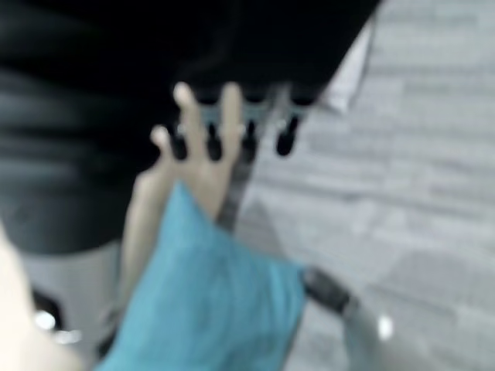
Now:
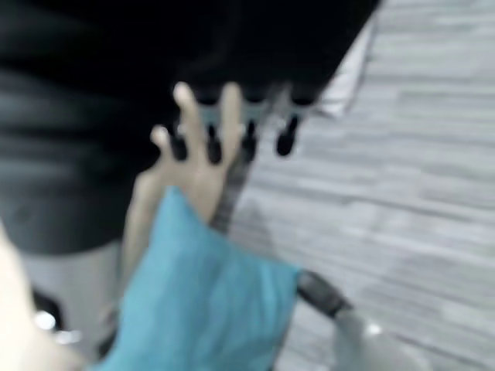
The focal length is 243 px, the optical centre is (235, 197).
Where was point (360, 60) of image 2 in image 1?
[364, 53]
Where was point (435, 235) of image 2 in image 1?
[439, 232]
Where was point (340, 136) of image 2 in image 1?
[344, 131]
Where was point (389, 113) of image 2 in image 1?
[393, 108]
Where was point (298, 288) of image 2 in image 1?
[307, 287]
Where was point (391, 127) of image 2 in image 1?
[396, 123]
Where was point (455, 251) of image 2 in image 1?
[458, 248]
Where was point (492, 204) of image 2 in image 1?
[494, 201]
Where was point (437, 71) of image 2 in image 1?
[441, 66]
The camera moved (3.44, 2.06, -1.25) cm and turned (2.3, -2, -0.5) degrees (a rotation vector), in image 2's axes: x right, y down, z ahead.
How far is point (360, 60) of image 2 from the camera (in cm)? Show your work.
Same point in image 1: (364, 53)
Lens distortion: small
With the camera's turn undone = (364, 53) rotated by (-2.3, 2, 0.5) degrees = (373, 64)
Parallax in x = 373 - 360 = 13 px
Pixels from centre = 373 - 235 = 138 px
Depth = (focal length * move right - pixels from centre * move ahead) / parallax = (243 * 3.44 - 138 * (-1.25)) / 13 = (835.92 - (-172.5)) / 13 = 1008.42 / 13 = 77.6 cm
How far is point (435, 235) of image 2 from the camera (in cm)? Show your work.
Same point in image 1: (439, 232)
Lens distortion: small
With the camera's turn undone = (439, 232) rotated by (-2.3, 2, 0.5) degrees = (455, 245)
Parallax in x = 455 - 435 = 20 px
Pixels from centre = 455 - 235 = 220 px
Depth = (focal length * move right - pixels from centre * move ahead) / parallax = (243 * 3.44 - 220 * (-1.25)) / 20 = (835.92 - (-275)) / 20 = 1110.92 / 20 = 55.5 cm
